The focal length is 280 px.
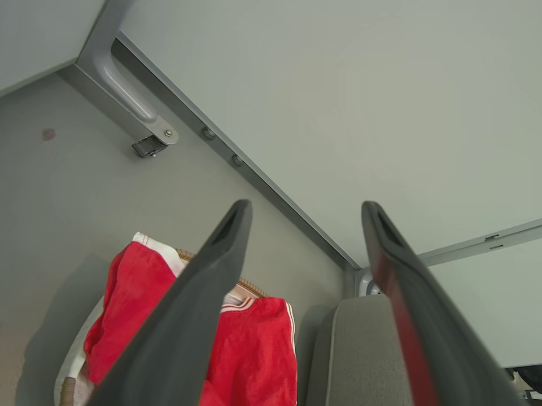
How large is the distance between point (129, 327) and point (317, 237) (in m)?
0.68

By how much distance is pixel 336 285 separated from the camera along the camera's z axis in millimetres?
905

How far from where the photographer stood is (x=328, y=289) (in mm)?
870

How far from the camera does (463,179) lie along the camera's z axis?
594 mm

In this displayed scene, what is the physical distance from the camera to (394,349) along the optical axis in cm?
50.9

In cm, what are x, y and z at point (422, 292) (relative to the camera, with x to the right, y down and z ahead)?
(3.9, 2.3, 6.8)

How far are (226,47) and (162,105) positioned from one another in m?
0.24

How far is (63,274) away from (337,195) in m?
0.58

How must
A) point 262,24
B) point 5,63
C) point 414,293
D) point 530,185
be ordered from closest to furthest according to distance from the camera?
point 414,293 → point 5,63 → point 262,24 → point 530,185

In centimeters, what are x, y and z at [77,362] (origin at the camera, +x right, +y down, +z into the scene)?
(-18.8, 15.5, 28.2)

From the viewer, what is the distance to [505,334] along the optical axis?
1012 millimetres

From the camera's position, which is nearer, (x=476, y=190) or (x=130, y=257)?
(x=130, y=257)

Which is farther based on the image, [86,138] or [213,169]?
[213,169]

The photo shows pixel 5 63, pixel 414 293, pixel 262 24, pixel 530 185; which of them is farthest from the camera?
pixel 530 185

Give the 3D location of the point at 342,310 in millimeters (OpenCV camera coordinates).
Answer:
(176, 262, 658)

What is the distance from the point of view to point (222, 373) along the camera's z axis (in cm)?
40.5

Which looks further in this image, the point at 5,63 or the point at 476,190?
the point at 476,190

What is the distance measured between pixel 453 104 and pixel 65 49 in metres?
0.66

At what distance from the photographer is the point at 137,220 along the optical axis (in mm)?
533

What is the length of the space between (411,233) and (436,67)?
46.2 centimetres

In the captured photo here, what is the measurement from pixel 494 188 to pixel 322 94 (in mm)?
463

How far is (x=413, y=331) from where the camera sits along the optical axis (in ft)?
0.21

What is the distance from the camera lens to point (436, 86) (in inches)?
18.54
